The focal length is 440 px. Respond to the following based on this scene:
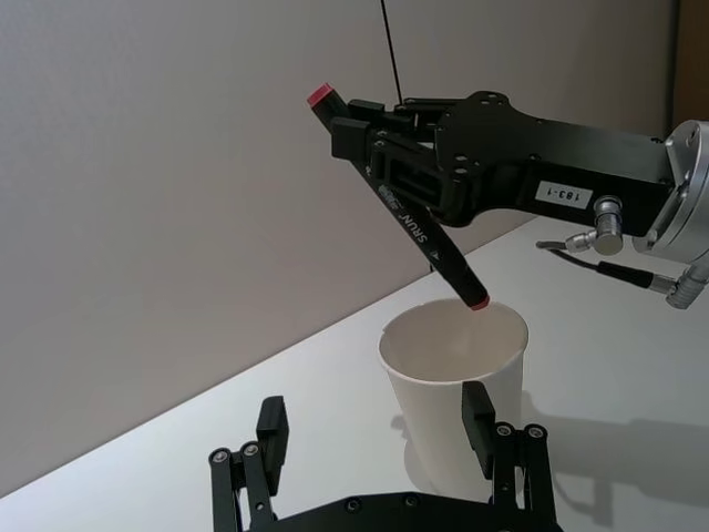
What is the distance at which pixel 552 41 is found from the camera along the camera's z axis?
0.605m

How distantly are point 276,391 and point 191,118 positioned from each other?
269mm

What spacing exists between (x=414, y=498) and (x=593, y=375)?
0.296 metres

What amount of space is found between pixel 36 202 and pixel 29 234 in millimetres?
26

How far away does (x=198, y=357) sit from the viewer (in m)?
0.443

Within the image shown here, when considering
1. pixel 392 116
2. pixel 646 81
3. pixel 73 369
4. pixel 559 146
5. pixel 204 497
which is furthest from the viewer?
pixel 646 81

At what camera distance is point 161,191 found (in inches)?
15.39

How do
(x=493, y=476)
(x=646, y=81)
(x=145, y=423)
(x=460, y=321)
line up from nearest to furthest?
(x=493, y=476)
(x=460, y=321)
(x=145, y=423)
(x=646, y=81)

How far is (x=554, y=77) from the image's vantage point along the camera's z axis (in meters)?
0.627

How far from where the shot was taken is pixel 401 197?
0.213 meters

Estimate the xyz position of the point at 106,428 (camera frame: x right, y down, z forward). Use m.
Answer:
(-0.234, 0.158, 0.406)

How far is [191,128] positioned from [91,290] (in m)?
0.168

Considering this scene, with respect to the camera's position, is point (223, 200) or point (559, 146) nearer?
point (559, 146)

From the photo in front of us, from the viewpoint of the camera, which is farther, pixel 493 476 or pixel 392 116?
pixel 392 116

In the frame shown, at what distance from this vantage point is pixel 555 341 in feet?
1.344

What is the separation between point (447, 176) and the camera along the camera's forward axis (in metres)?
0.172

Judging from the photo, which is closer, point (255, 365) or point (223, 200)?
point (223, 200)

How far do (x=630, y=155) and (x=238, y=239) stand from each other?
13.81 inches

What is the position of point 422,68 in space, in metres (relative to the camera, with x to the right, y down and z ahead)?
(0.078, -0.226, 0.514)

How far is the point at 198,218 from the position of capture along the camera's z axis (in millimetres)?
414

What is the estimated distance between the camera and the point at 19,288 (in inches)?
13.58

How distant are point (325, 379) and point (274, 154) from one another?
0.231 meters

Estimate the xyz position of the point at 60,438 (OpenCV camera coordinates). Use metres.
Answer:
(-0.263, 0.159, 0.384)
